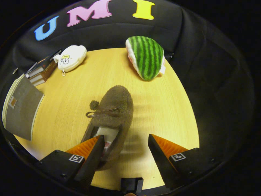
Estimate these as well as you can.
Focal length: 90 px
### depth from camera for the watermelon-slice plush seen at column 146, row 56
26.7 cm

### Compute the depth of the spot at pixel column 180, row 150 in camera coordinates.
7.6 cm

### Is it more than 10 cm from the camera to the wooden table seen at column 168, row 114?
Yes

